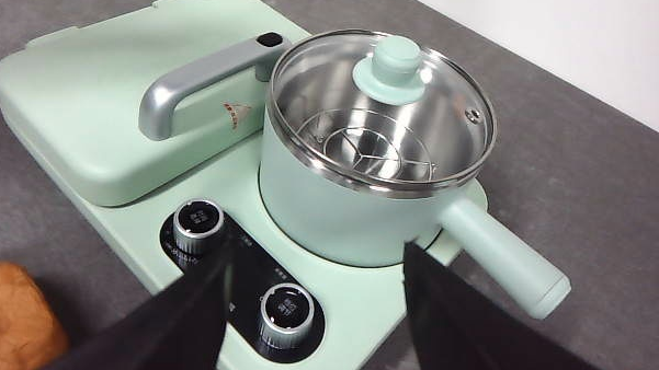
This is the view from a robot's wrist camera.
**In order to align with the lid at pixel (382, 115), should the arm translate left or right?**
right

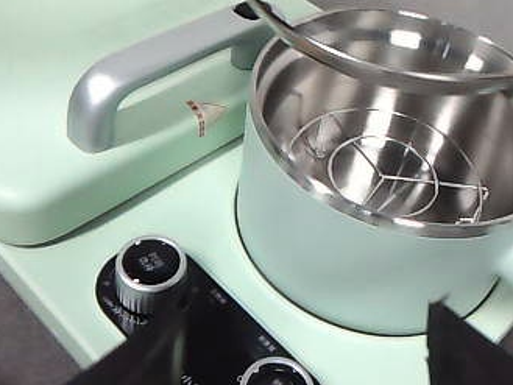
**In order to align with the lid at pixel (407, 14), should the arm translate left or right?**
right

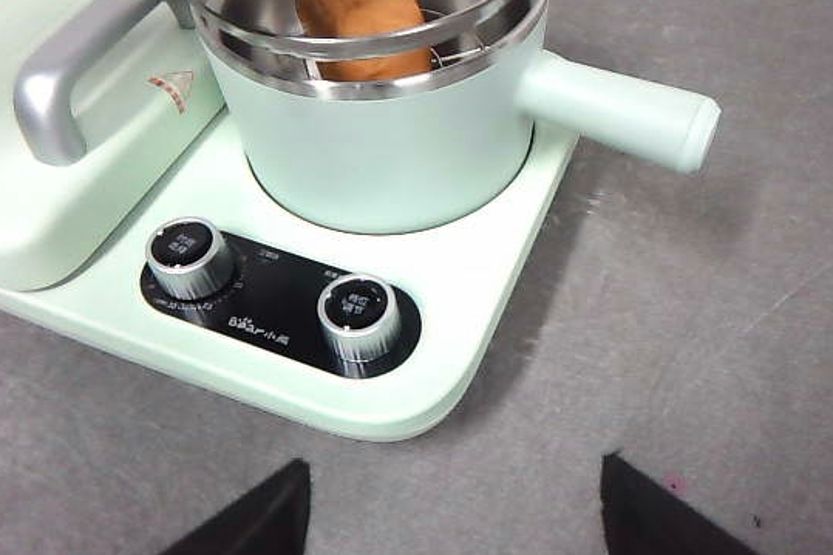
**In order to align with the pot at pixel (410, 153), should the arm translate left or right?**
left

